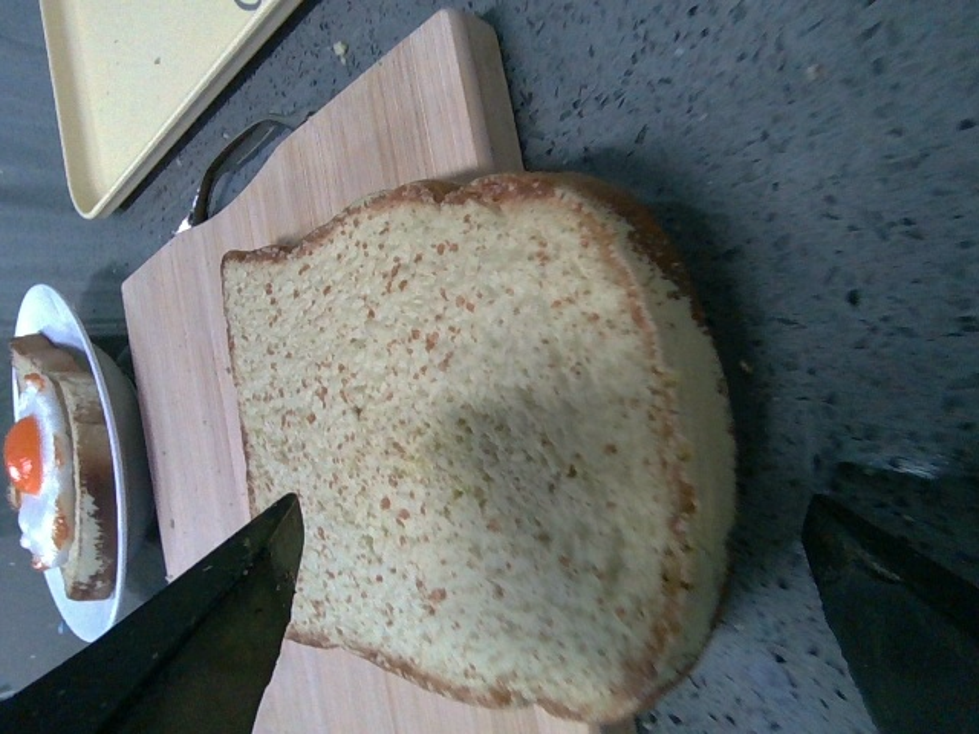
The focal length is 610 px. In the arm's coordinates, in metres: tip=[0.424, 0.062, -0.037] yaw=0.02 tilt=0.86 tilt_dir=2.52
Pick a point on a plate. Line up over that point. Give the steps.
Plate: at (46, 314)
Going straight down, the gripper lands at: (550, 507)
Error right in the image ≈ -0.353 m
Error up in the image ≈ 0.039 m
Image right, in the arm's axes = (cos(yaw), sin(yaw)) = (cos(0.02), sin(0.02)) = (1.000, 0.020)
Image up, in the arm's axes = (-sin(yaw), cos(yaw)) = (-0.020, 1.000)
Move = error right × image right + error up × image up = -0.353 × (1.000, 0.020) + 0.039 × (-0.020, 1.000) = (-0.354, 0.032) m
Target = tip + move = (0.424, 0.062) + (-0.354, 0.032) = (0.070, 0.094) m
Length of the move = √((-0.354)² + 0.032²) = 0.355 m
Already lined up (within 0.02 m)? 0.355 ≥ 0.02, so no
